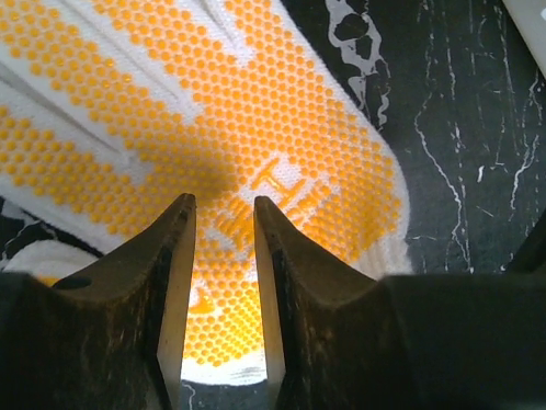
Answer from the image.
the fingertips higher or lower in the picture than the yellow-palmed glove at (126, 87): lower
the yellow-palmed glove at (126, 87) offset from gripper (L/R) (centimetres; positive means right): -3
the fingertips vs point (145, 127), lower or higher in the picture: lower
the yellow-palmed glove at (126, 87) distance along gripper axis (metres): 0.03
